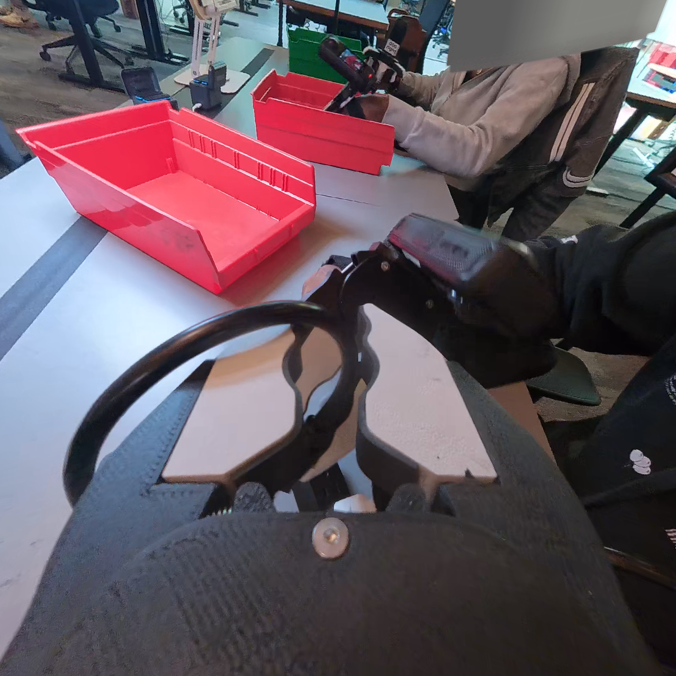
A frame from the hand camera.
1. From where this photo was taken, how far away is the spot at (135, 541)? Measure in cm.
5.3 centimeters
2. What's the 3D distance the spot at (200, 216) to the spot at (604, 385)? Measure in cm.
178.9 centimeters
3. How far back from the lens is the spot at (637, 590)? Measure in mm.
255 millimeters
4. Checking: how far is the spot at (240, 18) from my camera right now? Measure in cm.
458.9 centimeters
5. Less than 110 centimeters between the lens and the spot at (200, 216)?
yes
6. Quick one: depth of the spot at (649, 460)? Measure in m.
0.275 meters
